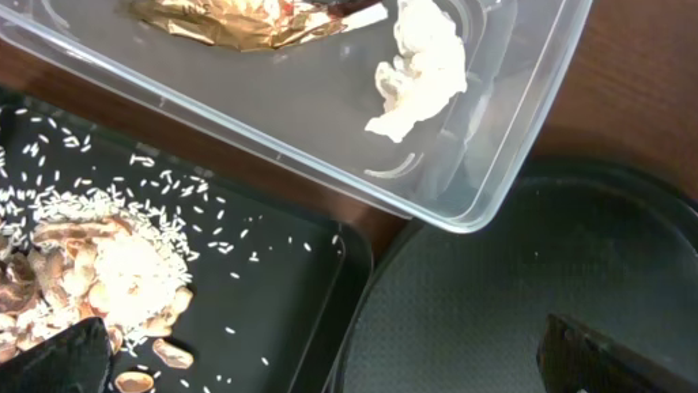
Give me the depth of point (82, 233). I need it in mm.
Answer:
Along the camera's viewing axis, point (82, 233) is 278 mm out.
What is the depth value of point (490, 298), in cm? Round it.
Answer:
Along the camera's viewing axis, point (490, 298) is 34 cm out.
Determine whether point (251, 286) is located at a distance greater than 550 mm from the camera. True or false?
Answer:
False
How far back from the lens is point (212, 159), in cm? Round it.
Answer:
The camera sees point (212, 159) at a depth of 30 cm.
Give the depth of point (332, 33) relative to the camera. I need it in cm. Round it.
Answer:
The estimated depth of point (332, 33) from the camera is 29 cm.
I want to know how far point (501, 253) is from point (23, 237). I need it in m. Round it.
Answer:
Measured in 3D, the distance from point (501, 253) to point (23, 237) is 0.33 m.
